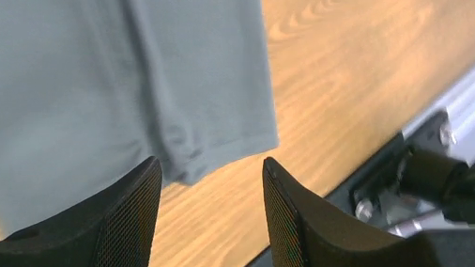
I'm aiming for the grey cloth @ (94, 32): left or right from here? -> left
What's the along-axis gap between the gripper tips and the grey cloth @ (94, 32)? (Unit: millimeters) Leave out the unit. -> 101
